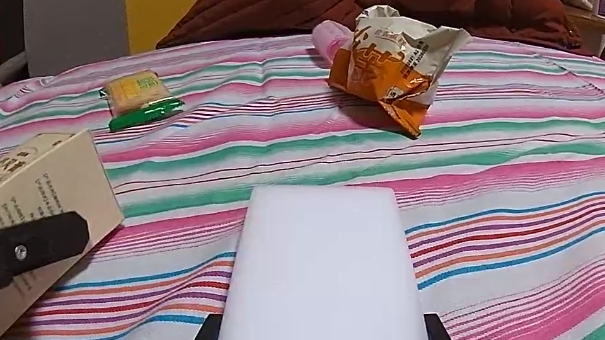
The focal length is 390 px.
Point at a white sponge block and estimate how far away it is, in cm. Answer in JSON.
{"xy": [322, 306], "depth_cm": 10.9}
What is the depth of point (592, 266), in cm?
14.2
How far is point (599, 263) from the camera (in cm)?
14.3
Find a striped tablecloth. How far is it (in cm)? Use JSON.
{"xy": [543, 218], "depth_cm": 17.0}
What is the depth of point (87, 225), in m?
0.14
